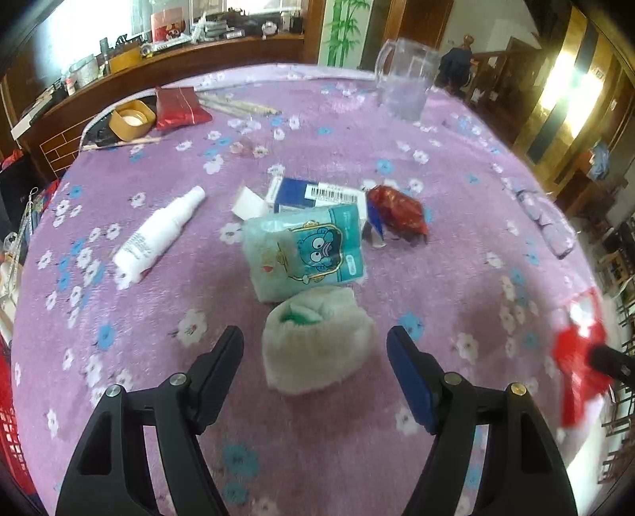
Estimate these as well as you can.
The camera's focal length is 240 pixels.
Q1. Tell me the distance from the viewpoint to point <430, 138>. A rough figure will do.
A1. Around 0.34 m.

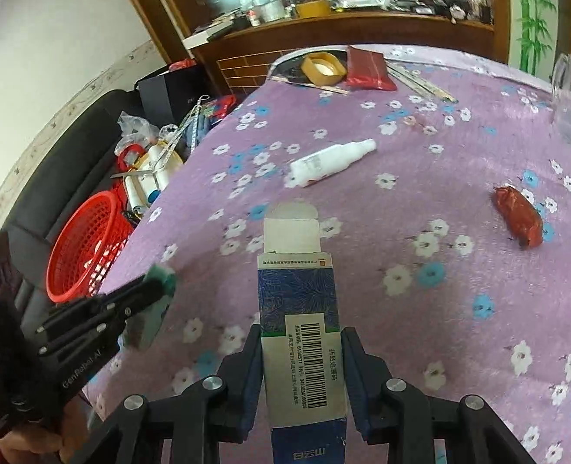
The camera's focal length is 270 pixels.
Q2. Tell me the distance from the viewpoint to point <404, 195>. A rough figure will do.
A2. Around 0.25 m.

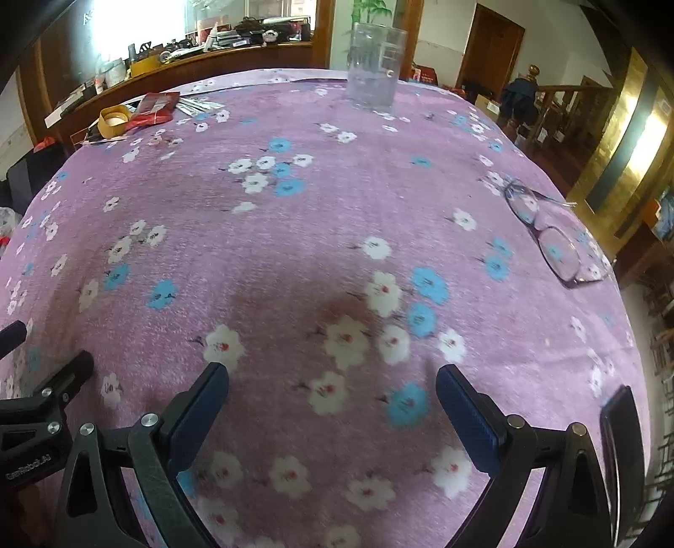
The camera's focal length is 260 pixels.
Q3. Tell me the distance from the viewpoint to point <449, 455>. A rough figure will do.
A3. Around 0.10 m.

